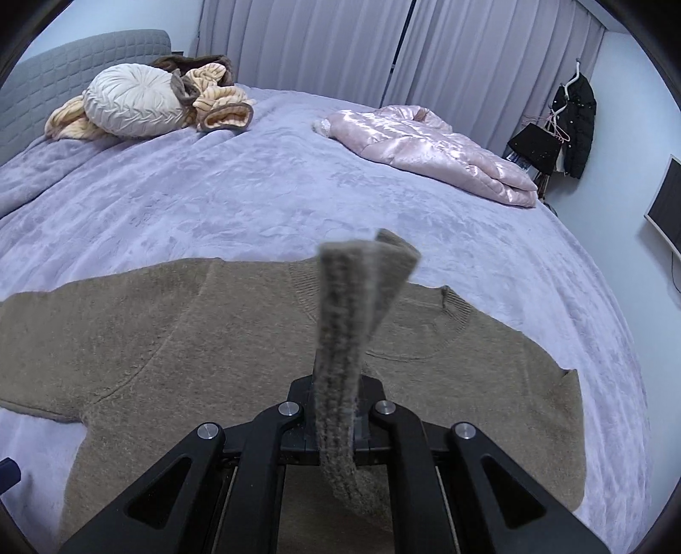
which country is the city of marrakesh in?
Marrakesh is in Morocco.

How far does the camera sit from the spot at pixel [376, 157] in centimetres? No need to be exact. Spell it out.
fifty-one centimetres

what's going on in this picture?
A black gripper is pinching a piece of a brown knitted sweater spread on a lilac bed, with a round cushion, a shiny pink folded item and grey curtains behind it.

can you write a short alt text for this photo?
A robot gripper lifts part of a brown sweater laid out on a bed.

Find out if the spot at pixel [461, 178] is farther than 26 centimetres from the camera
yes

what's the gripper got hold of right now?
the sleeve of a sweater

The spot at pixel [376, 157] to the brown knitted sweater at [170, 341], how far in centimetres? No need to be exact. Spell it out.
fifty-two centimetres

